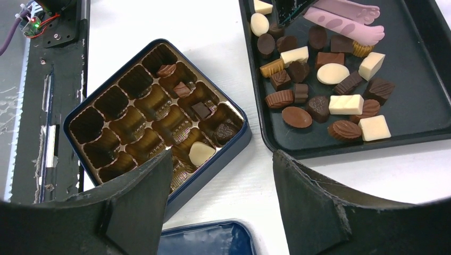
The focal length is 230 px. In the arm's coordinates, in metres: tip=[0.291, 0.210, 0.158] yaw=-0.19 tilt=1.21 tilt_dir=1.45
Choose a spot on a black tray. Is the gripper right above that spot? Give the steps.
Black tray: pixel (415, 43)
Going straight down, the gripper lands at: (242, 178)
Error right in the image ≈ 0.233 m
Error up in the image ≈ 0.170 m
Image right, in the arm's axes = (cos(yaw), sin(yaw)) = (cos(-0.19), sin(-0.19)) = (0.982, -0.189)
Image up, in the arm's axes = (-sin(yaw), cos(yaw)) = (0.189, 0.982)
Move = error right · image right + error up · image up = 0.233 · (0.982, -0.189) + 0.170 · (0.189, 0.982) = (0.261, 0.123) m
New position = tip + move = (0.291, 0.210) + (0.261, 0.123) = (0.552, 0.333) m
Distance to move = √(0.261² + 0.123²) = 0.289 m
Lined up (within 0.02 m)? 0.289 ≥ 0.02, so no
